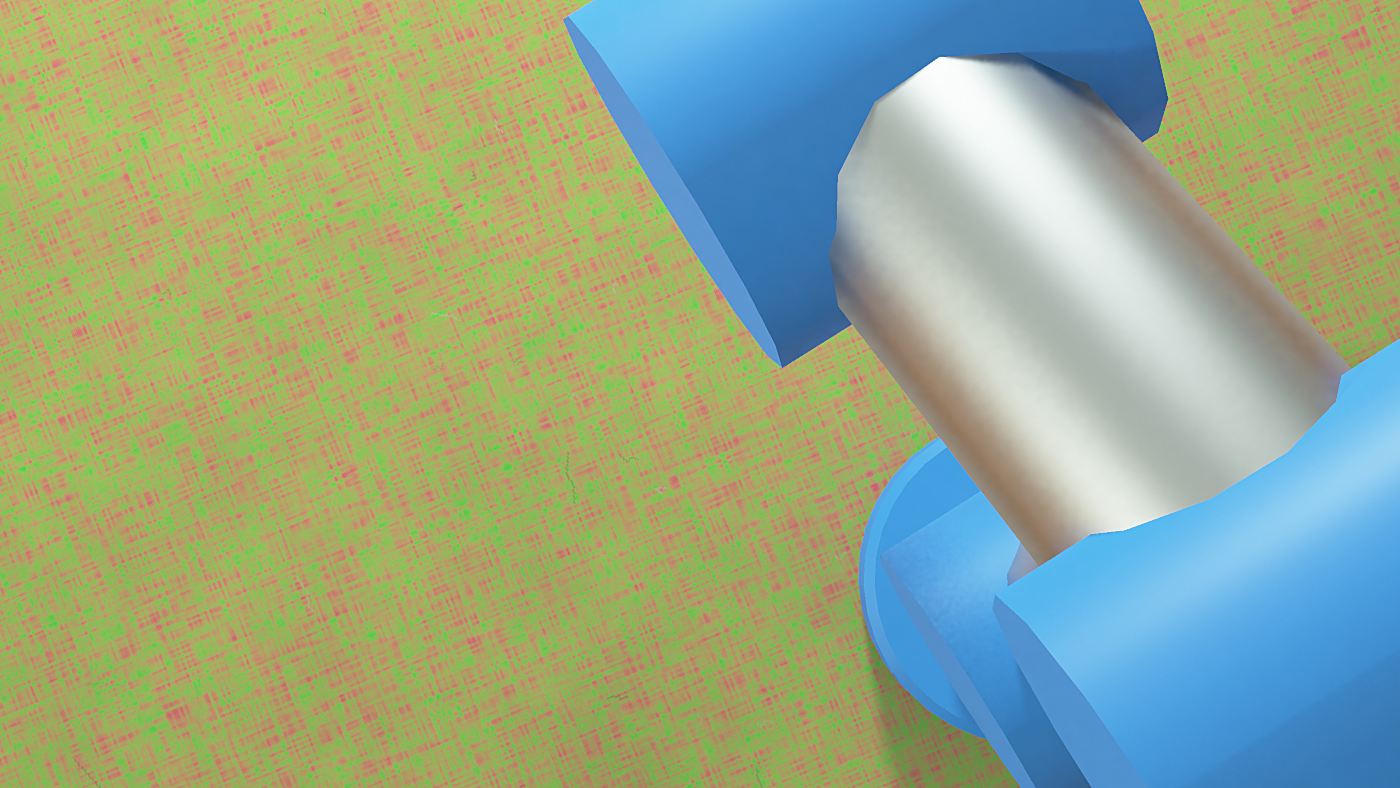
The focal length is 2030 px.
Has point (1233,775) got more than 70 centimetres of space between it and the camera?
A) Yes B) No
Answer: B
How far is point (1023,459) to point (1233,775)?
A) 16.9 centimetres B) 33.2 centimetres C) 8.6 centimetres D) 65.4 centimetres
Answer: C
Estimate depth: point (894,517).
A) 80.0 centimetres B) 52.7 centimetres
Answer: A
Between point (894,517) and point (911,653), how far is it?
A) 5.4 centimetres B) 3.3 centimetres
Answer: A
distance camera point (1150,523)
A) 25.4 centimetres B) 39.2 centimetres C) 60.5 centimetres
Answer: B
